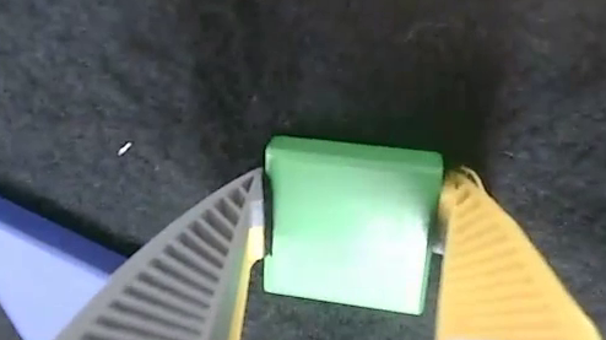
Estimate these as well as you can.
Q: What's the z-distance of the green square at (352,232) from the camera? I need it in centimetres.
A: 12.8 cm
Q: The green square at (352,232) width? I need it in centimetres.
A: 3.6 cm
